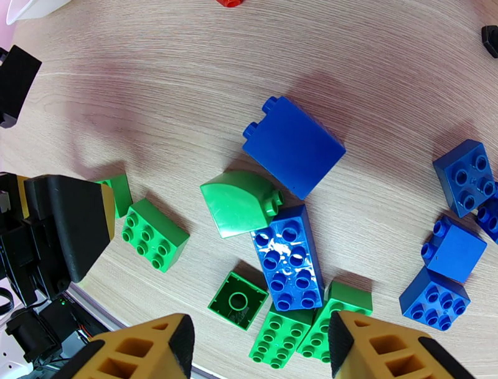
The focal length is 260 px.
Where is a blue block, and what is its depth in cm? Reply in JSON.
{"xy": [287, 143], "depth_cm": 11.6}
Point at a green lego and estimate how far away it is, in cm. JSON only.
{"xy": [243, 202], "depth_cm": 13.2}
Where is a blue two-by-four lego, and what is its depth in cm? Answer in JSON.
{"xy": [434, 299], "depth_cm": 12.6}
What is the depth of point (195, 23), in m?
0.139
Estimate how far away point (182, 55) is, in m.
0.149
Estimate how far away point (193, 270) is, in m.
0.199
